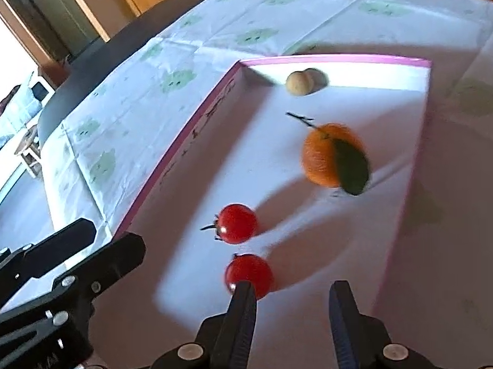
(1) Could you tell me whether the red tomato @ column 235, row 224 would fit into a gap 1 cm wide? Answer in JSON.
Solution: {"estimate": false}
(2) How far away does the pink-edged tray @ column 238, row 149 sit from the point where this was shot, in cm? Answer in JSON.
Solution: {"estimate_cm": 26.5}
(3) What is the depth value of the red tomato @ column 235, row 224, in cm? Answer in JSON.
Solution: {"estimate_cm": 19.7}
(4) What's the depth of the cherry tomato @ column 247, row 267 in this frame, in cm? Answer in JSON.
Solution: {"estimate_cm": 17.7}
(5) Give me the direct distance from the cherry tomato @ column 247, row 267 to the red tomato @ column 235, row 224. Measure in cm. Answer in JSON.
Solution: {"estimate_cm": 3.2}
